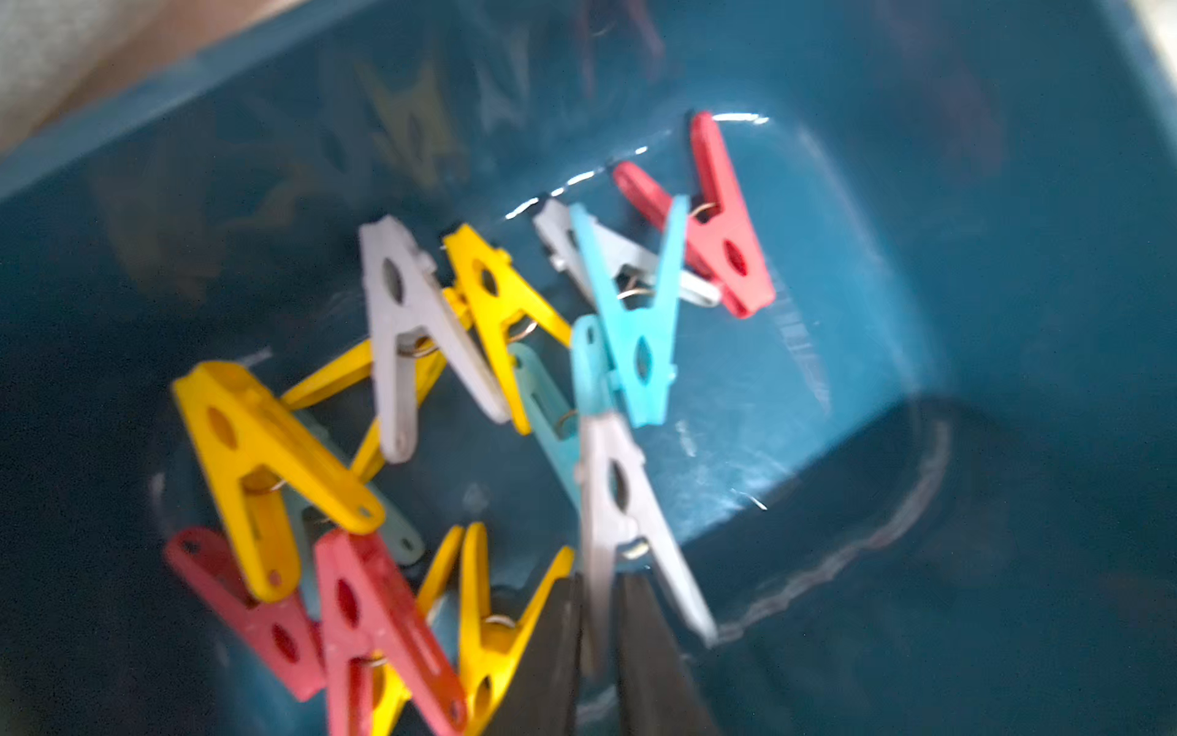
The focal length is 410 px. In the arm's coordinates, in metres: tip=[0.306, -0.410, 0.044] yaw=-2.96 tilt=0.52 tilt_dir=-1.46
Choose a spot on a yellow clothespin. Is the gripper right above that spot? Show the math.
Yellow clothespin: pixel (500, 297)
Going straight down, the gripper lands at: (593, 597)
Offset right in the image ≈ -0.025 m
Offset up in the image ≈ 0.069 m
Image right, in the arm's axes = (cos(yaw), sin(yaw)) = (cos(-2.96), sin(-2.96)) = (-0.984, -0.181)
Image up, in the arm's axes = (-sin(yaw), cos(yaw)) = (0.181, -0.984)
Move = offset right × image right + offset up × image up = -0.025 × (-0.984, -0.181) + 0.069 × (0.181, -0.984) = (0.037, -0.063) m
Goal = tip + move = (0.306, -0.410) + (0.037, -0.063) = (0.343, -0.473) m
Distance to move = √(0.037² + (-0.063)²) = 0.073 m
Lined up (within 0.02 m)? 0.073 ≥ 0.02, so no
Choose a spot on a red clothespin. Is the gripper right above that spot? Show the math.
Red clothespin: pixel (725, 256)
Going straight down, the gripper lands at: (593, 597)
Offset right in the image ≈ 0.039 m
Offset up in the image ≈ 0.081 m
Image right, in the arm's axes = (cos(yaw), sin(yaw)) = (cos(-2.96), sin(-2.96)) = (-0.984, -0.181)
Image up, in the arm's axes = (-sin(yaw), cos(yaw)) = (0.181, -0.984)
Move = offset right × image right + offset up × image up = 0.039 × (-0.984, -0.181) + 0.081 × (0.181, -0.984) = (-0.024, -0.087) m
Goal = tip + move = (0.306, -0.410) + (-0.024, -0.087) = (0.282, -0.497) m
Distance to move = √((-0.024)² + (-0.087)²) = 0.090 m
Lined up (within 0.02 m)? 0.090 ≥ 0.02, so no
